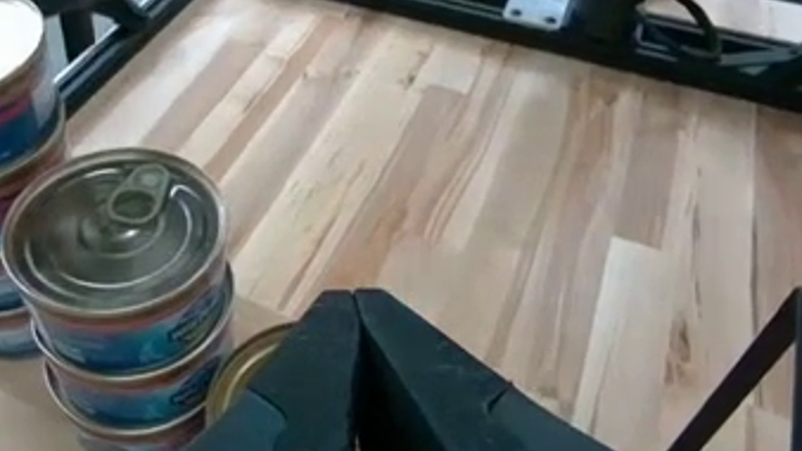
How far do I shift left or right to line up with the blue-and-red labelled tin at (134, 399) in inches? Answer in JSON. Positive means right. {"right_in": -2.9}
Ignoring left-right and up-down, how far ahead of the fingers along the approach axis is the blue-and-red labelled tin at (134, 399) in inches? Answer in JSON. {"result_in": 6.5}
How much do I need to move up or down, in my own frame, to center the gripper on the blue-and-red labelled tin at (134, 399) in inches? Answer in JSON. Use signs: + is down. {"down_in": 5.1}
